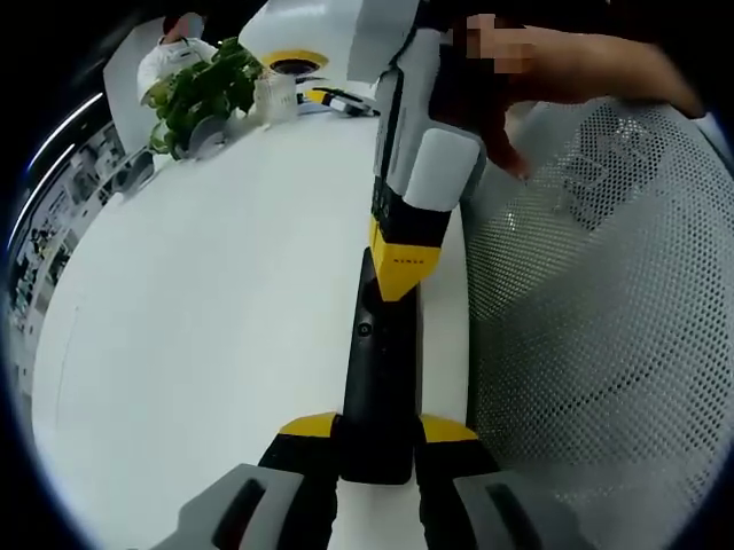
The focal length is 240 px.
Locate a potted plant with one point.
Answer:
[201, 97]

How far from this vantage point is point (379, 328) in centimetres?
13.5

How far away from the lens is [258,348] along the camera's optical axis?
0.465 feet

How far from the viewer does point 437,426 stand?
0.288ft

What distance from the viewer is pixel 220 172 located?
29.1 centimetres

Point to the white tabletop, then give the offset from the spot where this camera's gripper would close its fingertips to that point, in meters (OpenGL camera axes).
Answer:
(207, 297), offset (-0.141, 0.048, -0.039)

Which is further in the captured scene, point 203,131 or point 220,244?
point 203,131

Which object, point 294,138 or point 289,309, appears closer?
point 289,309

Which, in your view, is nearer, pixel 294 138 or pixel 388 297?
pixel 388 297

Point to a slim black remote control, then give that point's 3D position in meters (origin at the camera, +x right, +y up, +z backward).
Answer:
(379, 366), at (-0.001, -0.038, -0.124)

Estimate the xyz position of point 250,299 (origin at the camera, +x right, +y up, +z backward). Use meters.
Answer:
(-0.096, -0.004, -0.162)

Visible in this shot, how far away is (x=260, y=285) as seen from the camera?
169mm

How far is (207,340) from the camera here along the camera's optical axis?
0.143 m

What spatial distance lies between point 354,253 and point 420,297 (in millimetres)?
62

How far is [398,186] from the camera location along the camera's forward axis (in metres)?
0.076

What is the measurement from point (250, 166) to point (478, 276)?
34.0 cm

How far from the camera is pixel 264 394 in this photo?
0.125m

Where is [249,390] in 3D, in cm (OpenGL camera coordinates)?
(-8.1, -6.0, -12.6)

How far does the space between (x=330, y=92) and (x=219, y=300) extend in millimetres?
448

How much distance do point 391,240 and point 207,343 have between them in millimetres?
151
